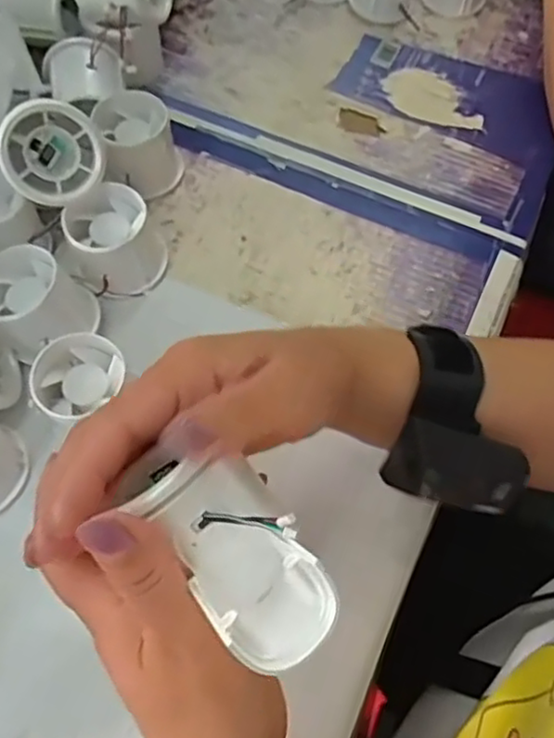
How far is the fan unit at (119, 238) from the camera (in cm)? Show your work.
Endpoints: (112, 182), (112, 295)
Physical size ~ 7.2 cm
Size in pixels = 295 - 182 = 113 px
Focal length ~ 650 px
Depth = focal length * physical size / size in pixels = 650 * 7.2 / 113 = 41.4 cm
